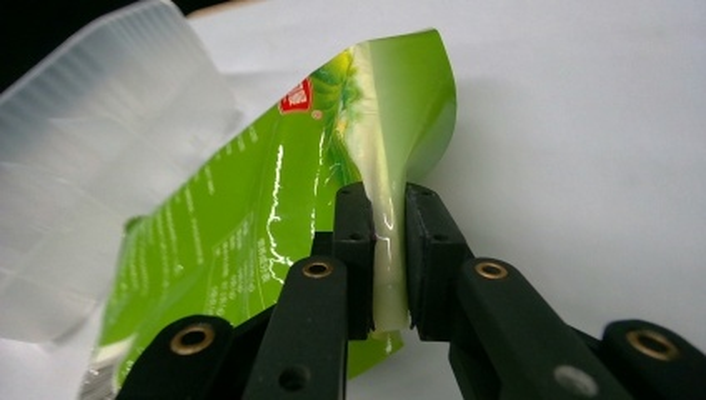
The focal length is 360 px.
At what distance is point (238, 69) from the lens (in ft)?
1.107

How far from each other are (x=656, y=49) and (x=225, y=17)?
43.9cm

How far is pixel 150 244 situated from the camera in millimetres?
191

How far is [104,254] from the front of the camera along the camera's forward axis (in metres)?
0.225

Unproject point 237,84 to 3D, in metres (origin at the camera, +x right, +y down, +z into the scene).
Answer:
(-0.102, -0.103, 0.321)

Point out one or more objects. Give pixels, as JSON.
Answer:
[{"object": "bag", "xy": [250, 225]}]

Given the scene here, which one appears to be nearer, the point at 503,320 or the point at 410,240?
the point at 503,320

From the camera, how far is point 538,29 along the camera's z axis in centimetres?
20.4

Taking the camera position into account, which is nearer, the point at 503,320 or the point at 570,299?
the point at 503,320

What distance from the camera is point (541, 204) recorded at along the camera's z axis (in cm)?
14.6

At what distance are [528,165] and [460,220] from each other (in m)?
0.039

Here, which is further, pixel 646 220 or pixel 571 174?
pixel 571 174

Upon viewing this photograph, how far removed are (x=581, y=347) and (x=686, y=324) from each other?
0.089 metres

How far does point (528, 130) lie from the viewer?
0.553 ft

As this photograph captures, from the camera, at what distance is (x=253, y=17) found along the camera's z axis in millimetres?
405

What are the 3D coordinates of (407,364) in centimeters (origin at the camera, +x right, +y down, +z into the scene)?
(2.0, 6.0, 13.2)

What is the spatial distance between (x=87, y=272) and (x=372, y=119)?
0.210 m

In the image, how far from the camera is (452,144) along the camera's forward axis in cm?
18.3
